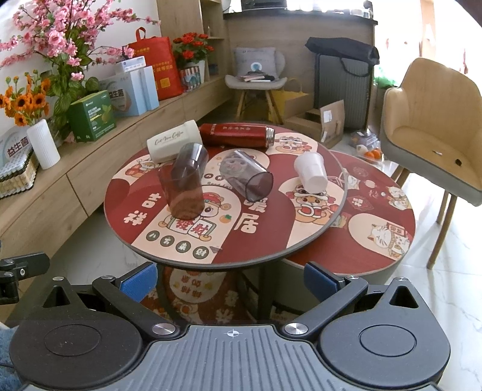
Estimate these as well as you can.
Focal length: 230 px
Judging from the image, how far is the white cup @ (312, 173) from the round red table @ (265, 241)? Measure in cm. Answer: It's about 15.8 cm.
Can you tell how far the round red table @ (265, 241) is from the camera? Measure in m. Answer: Roughly 0.340 m.
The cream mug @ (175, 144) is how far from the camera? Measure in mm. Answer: 520 mm, roughly.
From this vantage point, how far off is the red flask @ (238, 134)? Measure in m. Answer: 0.553 m, roughly.
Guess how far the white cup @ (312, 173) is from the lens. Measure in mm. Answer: Roughly 392 mm.
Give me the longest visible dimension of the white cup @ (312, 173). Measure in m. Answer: 0.085 m.
